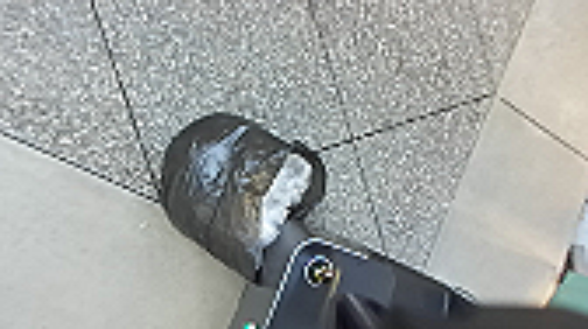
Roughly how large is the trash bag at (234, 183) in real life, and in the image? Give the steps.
Physical span ≈ 27.1 cm
Opposite edges: (193, 236), (271, 138)
Apparent span = √((271 − 193)² + (236 − 138)²) = 125 px
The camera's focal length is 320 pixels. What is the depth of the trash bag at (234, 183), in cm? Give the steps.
Distance from the camera = focal length × physical span ÷ apparent span = 320 × 27.1 ÷ 125 = 69.4 cm
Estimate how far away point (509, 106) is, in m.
1.156
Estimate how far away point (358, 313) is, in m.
0.163
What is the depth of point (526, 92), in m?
1.157
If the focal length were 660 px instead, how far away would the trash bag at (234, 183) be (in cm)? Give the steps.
Distance from the camera = focal length × physical span ÷ apparent span = 660 × 27.1 ÷ 125 = 143.1 cm
